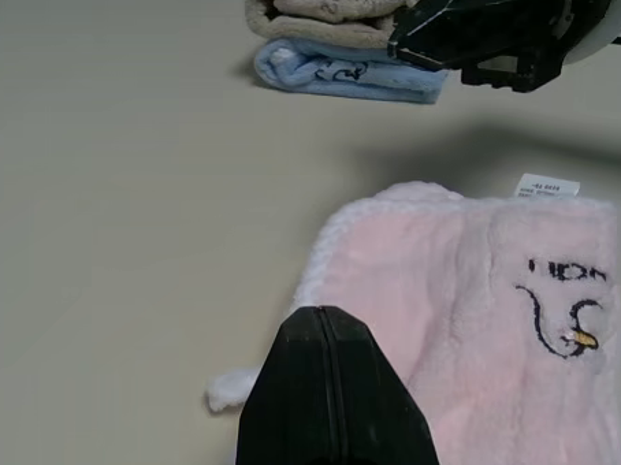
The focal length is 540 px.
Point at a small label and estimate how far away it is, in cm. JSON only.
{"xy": [532, 183], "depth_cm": 33.6}
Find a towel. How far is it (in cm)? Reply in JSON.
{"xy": [487, 298], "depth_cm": 19.9}
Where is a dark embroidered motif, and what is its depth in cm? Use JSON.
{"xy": [577, 339], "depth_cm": 17.7}
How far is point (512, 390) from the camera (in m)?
0.172
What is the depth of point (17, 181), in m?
0.343
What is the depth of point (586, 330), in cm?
17.9
